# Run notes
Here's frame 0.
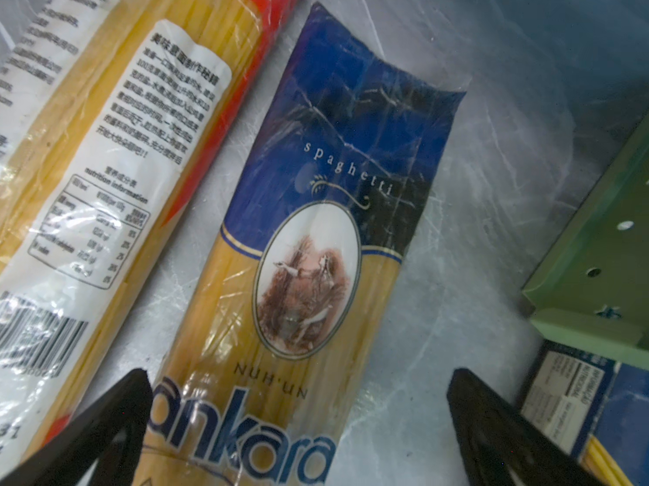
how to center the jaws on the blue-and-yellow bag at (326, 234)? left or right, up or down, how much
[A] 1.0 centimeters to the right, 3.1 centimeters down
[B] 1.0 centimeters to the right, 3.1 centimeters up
B
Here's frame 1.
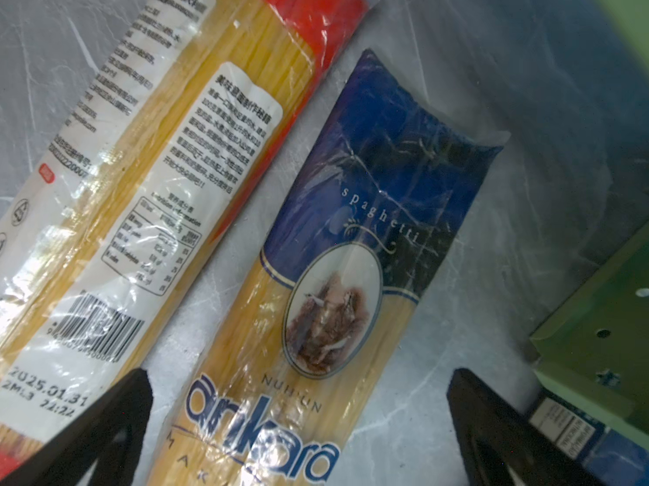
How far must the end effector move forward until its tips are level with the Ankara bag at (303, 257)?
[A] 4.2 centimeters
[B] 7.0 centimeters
A
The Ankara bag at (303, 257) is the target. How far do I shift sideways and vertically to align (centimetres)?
0.1 centimeters to the right, 1.7 centimeters up
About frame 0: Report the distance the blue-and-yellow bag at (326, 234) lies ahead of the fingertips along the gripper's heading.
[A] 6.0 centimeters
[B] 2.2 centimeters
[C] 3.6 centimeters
C
